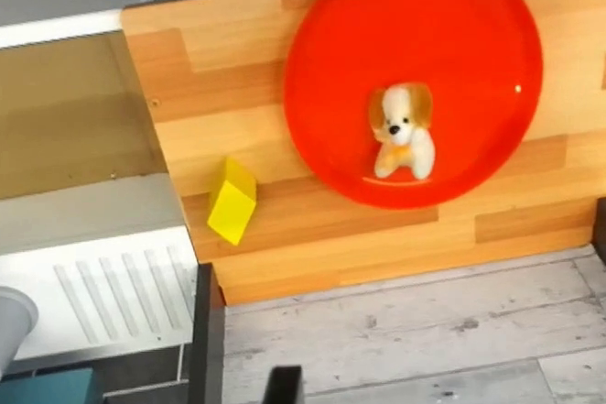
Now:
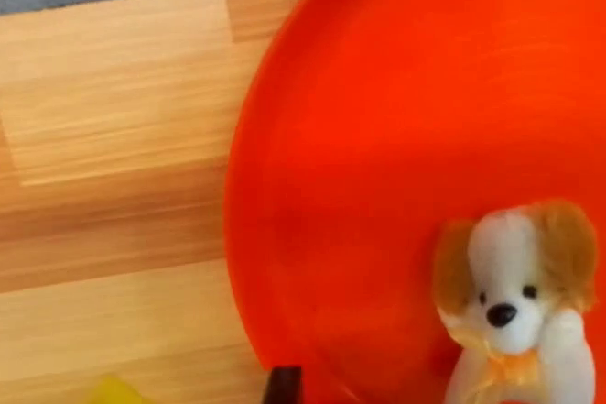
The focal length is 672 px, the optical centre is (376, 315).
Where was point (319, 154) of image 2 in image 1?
[320, 58]
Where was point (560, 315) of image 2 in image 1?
[417, 130]
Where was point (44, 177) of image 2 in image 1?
[201, 68]
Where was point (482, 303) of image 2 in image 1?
[387, 124]
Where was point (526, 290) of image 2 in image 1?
[404, 120]
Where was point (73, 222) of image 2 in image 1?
[213, 87]
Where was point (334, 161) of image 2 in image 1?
[327, 61]
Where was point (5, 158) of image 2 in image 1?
[185, 60]
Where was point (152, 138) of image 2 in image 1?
[248, 51]
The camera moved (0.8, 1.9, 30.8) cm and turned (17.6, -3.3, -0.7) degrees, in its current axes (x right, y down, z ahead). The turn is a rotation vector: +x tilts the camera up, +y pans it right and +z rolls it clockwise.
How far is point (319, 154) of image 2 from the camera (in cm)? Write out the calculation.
In image 1: (320, 58)
Lens distortion: small
With the camera's turn undone = (320, 58) rotated by (-17.6, 3.3, 0.7) degrees = (363, 276)
Disparity in y = 276 - 154 = 122 px
Pixels from centre = 276 - 315 = -39 px
Depth = (focal length * move down - pixels from centre * move ahead) / disparity = (672 * 1.9 - (-39) * 30.8) / 122 = (1276.8 - (-1201.2)) / 122 = 2478 / 122 = 20.3 cm
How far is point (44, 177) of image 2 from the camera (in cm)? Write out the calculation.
In image 1: (201, 68)
Lens distortion: small
With the camera's turn undone = (201, 68) rotated by (-17.6, 3.3, 0.7) degrees = (253, 285)
Disparity in x = 253 - 44 = 209 px
Pixels from centre = 253 - 376 = -123 px
Depth = (focal length * move right - pixels from centre * move ahead) / disparity = (672 * 0.8 - (-123) * 30.8) / 209 = (537.6 - (-3788.4)) / 209 = 4326 / 209 = 20.7 cm
